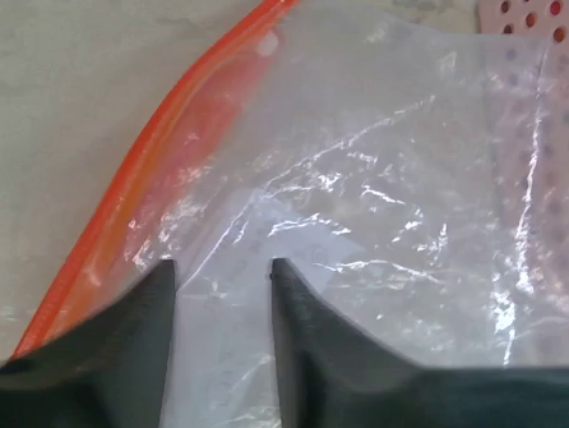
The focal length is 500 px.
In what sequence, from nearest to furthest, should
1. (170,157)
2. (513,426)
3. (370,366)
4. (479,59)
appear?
(513,426) < (370,366) < (170,157) < (479,59)

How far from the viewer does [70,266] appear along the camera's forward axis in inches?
7.51

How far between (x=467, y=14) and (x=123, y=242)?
0.252 metres

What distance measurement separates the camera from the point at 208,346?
8.38 inches

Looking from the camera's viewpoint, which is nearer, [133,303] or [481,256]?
[133,303]

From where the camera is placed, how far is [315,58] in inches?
10.06

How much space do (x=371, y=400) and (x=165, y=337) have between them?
97 millimetres

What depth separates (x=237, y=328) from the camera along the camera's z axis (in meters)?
0.219

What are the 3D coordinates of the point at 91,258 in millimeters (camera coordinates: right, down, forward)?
(-75, 17, 189)

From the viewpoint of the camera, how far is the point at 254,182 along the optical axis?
9.01 inches

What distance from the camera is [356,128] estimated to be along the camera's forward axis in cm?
25.9

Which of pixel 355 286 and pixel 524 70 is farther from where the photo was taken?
pixel 524 70

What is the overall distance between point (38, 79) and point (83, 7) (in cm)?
3.9

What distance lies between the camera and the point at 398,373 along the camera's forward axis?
0.248 feet

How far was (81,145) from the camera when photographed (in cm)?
20.5

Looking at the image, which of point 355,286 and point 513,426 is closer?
point 513,426

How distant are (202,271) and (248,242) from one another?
25 millimetres

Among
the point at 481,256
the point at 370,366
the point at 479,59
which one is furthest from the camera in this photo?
the point at 479,59

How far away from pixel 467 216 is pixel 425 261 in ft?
0.117

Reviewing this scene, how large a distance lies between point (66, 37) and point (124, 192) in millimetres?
75

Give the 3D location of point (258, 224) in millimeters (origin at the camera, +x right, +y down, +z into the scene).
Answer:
(-12, 4, 227)

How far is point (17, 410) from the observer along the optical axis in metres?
0.046

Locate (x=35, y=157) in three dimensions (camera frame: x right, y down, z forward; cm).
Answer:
(-10.3, -2.3, 19.6)
